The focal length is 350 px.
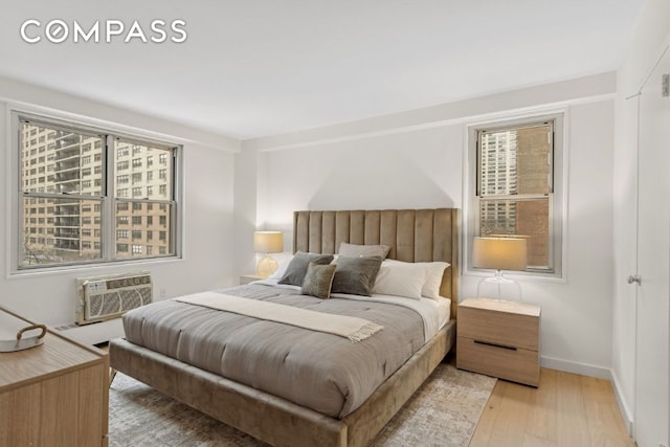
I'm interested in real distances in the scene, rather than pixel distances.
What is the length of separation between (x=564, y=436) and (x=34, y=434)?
2635 millimetres

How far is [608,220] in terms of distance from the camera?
2.92 metres

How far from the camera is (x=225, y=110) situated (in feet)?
12.6

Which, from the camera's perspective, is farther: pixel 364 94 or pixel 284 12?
pixel 364 94

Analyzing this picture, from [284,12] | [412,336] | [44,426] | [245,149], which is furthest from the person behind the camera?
[245,149]

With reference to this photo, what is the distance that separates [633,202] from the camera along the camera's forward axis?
219 cm

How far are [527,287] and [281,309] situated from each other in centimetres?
228

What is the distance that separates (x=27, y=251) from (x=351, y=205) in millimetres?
3333

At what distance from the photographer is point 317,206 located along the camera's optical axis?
15.3 feet

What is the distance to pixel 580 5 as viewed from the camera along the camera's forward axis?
6.63 ft

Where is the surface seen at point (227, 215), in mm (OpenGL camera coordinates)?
(-1585, 124, -5176)

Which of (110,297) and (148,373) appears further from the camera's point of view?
(110,297)

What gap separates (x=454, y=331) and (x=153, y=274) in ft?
11.4

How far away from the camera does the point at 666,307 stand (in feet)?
5.06

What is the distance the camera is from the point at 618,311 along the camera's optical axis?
2.71m

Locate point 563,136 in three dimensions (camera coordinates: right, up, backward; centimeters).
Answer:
(204, 77, -312)

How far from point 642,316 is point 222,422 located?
8.32 feet

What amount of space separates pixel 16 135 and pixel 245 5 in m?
2.70

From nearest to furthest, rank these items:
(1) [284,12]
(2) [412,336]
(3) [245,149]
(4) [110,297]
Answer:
(1) [284,12]
(2) [412,336]
(4) [110,297]
(3) [245,149]

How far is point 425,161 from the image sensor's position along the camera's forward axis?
384 cm

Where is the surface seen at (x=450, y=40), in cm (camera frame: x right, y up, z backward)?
(79, 125, -239)

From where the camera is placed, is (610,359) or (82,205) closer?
(610,359)

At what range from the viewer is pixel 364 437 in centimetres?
181
